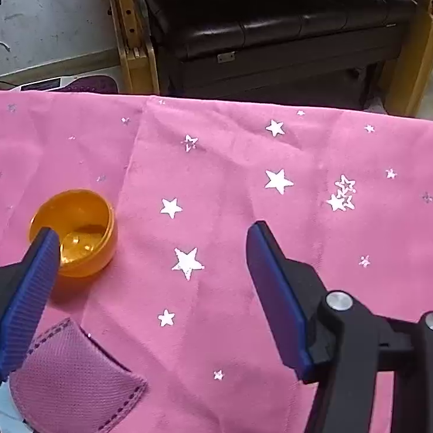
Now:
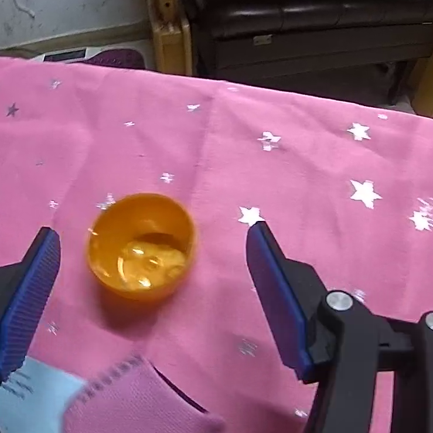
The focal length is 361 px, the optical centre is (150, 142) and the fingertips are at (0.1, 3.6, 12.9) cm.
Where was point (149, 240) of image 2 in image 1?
[85, 230]
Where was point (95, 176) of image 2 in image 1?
[43, 182]
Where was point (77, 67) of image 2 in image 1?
[31, 92]
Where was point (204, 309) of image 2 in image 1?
[130, 285]
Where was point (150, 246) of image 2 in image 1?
[85, 236]
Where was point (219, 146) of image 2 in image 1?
[146, 150]
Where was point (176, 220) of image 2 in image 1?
[101, 210]
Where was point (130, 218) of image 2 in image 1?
[64, 212]
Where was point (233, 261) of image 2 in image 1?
[156, 245]
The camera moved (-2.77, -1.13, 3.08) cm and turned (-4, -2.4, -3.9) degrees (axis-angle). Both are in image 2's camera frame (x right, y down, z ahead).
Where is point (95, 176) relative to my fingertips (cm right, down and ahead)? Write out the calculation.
In image 1: (43, 182)
Lens distortion: too large to triangulate
Depth by eye ≈ 17.3 cm
Right of the camera = (x − centre x) × depth / focal length = (95 − 150) × 17.3 / 361 = -2.6 cm
Down from the camera = (y − centre y) × depth / focal length = (176 − 142) × 17.3 / 361 = 1.6 cm
Offset = (right, down, depth) − fingertips = (-2.6, 1.6, 17.3) − (0.1, 3.6, 12.9) = (-2.7, -2.0, 4.4) cm
If I closed now, would that point be between the fingertips? no
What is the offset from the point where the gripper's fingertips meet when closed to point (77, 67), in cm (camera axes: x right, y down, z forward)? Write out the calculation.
In image 1: (31, 92)
Lens distortion: too large to triangulate
Depth by eye ≈ 22.8 cm
Right of the camera ≈ -4.8 cm
Down from the camera ≈ -4.9 cm
Offset = (right, down, depth) − fingertips = (-4.8, -4.9, 22.8) − (0.1, 3.6, 12.9) = (-4.9, -8.5, 9.9) cm
If I closed now, would that point be between the fingertips? no
